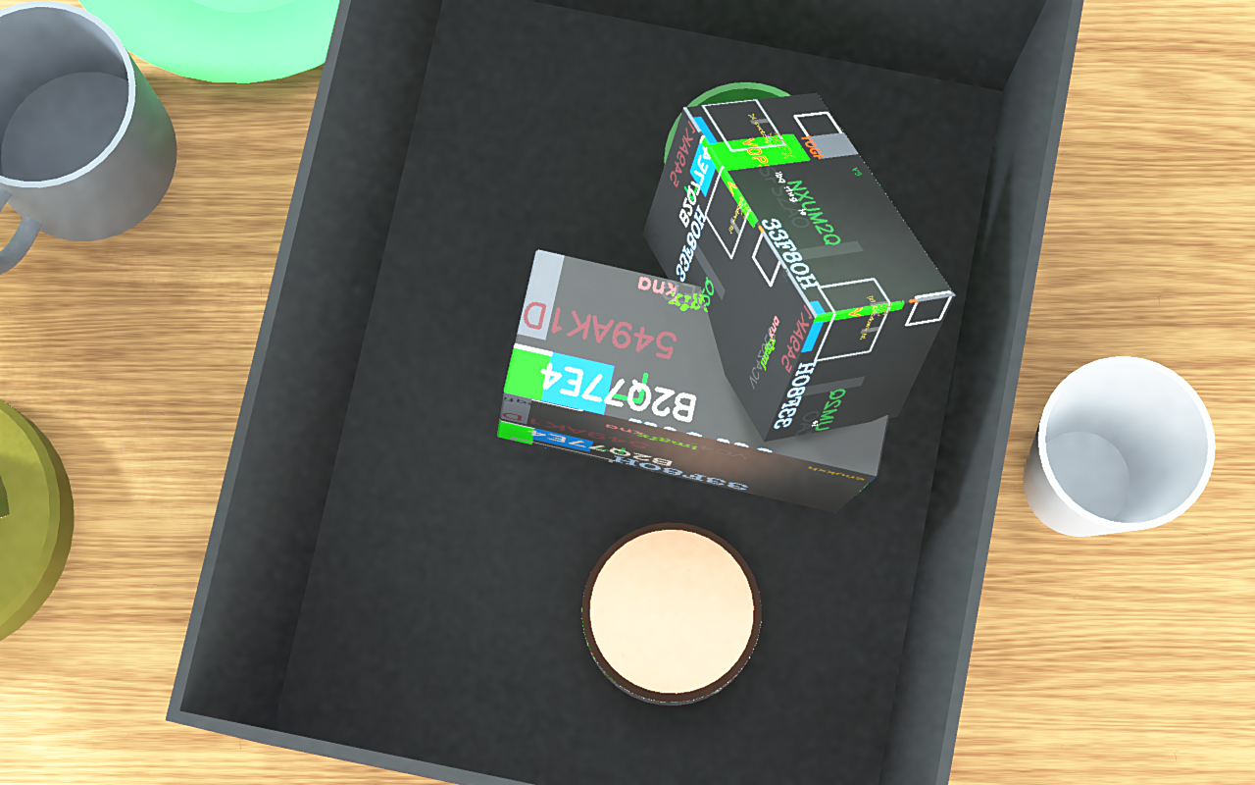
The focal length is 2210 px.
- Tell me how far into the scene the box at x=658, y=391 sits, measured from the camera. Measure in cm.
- The box at x=658, y=391 appears at a camera distance of 93.7 centimeters.
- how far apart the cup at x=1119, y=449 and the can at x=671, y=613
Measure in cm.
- The 3D distance between the cup at x=1119, y=449 and the can at x=671, y=613 comes to 23.9 centimeters.
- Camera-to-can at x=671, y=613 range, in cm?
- The distance between the camera and the can at x=671, y=613 comes out to 104.2 centimeters.
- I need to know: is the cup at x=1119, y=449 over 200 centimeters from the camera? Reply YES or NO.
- NO
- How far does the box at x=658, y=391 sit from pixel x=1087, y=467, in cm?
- Measured point to point, pixel x=1087, y=467 and the box at x=658, y=391 are 26.5 centimeters apart.
